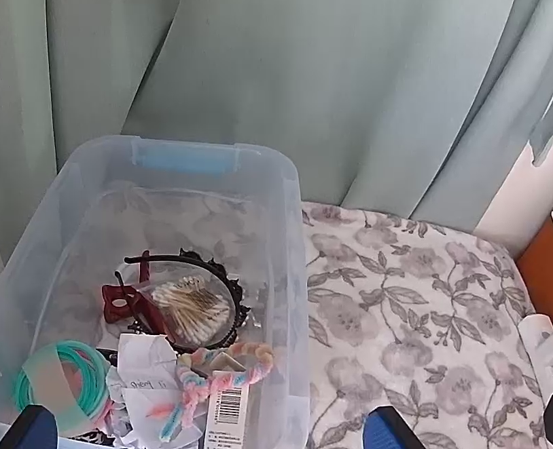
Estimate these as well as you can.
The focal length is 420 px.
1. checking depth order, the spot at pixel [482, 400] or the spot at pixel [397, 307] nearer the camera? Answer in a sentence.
The spot at pixel [482, 400] is closer.
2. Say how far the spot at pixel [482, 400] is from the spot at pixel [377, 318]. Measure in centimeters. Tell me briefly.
Straight line: 17 cm.
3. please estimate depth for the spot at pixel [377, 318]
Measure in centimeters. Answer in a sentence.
The spot at pixel [377, 318] sits about 48 cm away.
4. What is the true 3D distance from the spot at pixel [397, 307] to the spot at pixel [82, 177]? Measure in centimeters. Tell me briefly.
39 cm or so.
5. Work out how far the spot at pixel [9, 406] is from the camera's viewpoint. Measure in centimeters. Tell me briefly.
Around 22 cm.
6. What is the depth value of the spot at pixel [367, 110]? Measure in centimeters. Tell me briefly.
About 49 cm.
